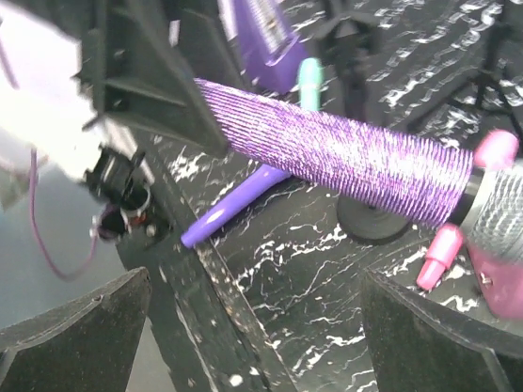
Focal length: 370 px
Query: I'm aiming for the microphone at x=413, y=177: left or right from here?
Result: Right
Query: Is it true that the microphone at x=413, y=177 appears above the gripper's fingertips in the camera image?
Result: Yes
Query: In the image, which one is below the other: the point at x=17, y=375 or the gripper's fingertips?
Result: The point at x=17, y=375
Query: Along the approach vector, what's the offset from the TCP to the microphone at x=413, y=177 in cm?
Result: 5.6 cm
